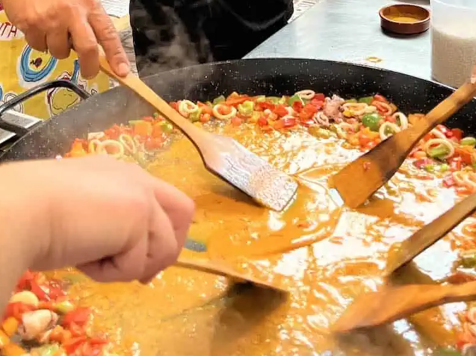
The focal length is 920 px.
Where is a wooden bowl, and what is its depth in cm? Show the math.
Pixel: (404, 18)
Edges: (380, 17), (429, 20)
Size in the image = sqrt((429 - 380)^2 + (20 - 17)^2) = 49 px
Actual size: about 7.7 cm
Depth = focal length * actual size / size in the image = 920 * 7.7 / 49 = 144.6 cm
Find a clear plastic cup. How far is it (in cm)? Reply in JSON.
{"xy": [460, 27], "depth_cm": 124.5}
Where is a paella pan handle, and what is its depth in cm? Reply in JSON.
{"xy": [30, 95], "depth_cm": 102.3}
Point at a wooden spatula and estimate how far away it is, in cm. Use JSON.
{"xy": [436, 297], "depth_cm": 81.2}
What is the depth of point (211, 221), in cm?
102.8
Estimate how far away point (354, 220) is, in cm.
102.9
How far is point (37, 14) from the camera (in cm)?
95.8
